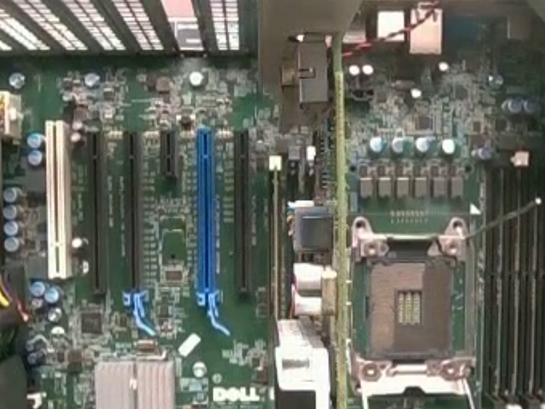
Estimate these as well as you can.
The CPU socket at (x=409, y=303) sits 35.8 cm from the camera.
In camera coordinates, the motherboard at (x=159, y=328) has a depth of 35.4 cm.
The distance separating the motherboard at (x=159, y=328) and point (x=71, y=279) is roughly 5.7 cm.
